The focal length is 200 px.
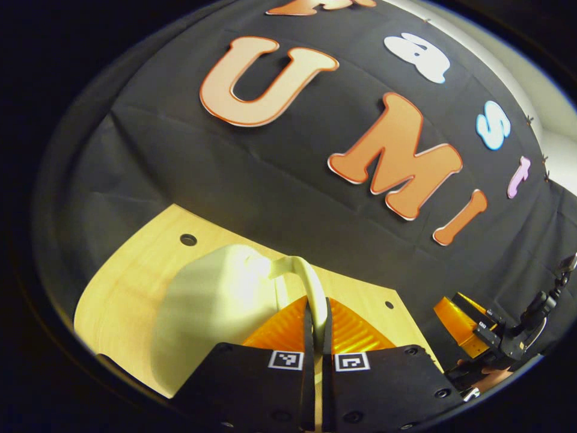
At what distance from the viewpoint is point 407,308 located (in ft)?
2.665

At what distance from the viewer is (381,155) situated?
478 millimetres

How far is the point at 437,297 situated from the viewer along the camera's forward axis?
700 millimetres

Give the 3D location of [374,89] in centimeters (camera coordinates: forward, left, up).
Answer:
(36.1, -20.4, 38.1)

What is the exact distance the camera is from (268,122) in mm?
443

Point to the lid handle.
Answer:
(310, 282)

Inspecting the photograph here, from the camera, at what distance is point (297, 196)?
0.584 m

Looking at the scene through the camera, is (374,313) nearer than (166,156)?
No

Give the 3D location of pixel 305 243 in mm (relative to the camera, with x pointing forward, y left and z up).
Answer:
(713, -63, -116)

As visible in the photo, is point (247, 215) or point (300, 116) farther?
point (247, 215)

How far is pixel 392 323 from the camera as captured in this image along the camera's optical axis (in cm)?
63.2

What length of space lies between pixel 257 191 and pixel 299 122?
0.850ft

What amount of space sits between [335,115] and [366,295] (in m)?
0.827

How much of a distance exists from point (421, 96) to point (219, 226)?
0.815m

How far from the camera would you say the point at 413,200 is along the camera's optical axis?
21.99 inches

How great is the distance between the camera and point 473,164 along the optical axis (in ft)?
1.431

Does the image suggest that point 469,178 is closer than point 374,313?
Yes

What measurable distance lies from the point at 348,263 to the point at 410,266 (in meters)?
0.349
